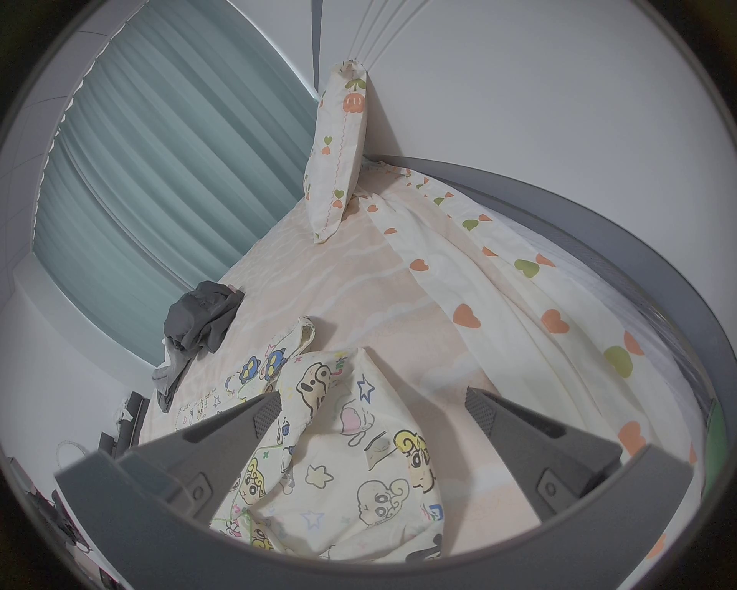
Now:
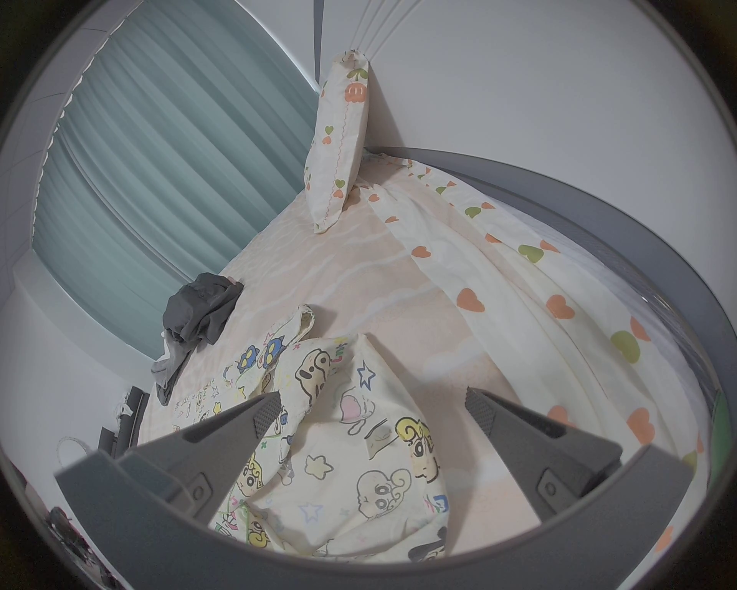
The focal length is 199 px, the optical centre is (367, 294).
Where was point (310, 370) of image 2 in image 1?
[311, 383]
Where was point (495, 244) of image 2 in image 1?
[492, 258]
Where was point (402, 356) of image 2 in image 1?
[400, 370]
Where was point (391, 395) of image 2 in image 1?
[389, 409]
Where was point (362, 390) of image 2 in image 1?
[361, 402]
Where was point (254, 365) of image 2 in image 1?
[255, 376]
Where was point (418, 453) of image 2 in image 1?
[415, 464]
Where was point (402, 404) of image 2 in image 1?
[400, 417]
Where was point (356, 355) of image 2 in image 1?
[356, 368]
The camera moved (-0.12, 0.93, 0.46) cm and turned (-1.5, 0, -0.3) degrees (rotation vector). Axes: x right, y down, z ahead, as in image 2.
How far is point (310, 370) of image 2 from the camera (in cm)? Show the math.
In image 1: (311, 383)
Lens distortion: small
Without the rotation = (311, 383) rotated by (1.5, 0, 0.3) degrees = (311, 377)
Parallax in y = 377 - 370 = 7 px, too small to triangulate
Estimated depth ~ 15.5 cm
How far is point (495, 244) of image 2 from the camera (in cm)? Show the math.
In image 1: (492, 258)
Lens distortion: too large to triangulate
Estimated depth ~ 18.0 cm
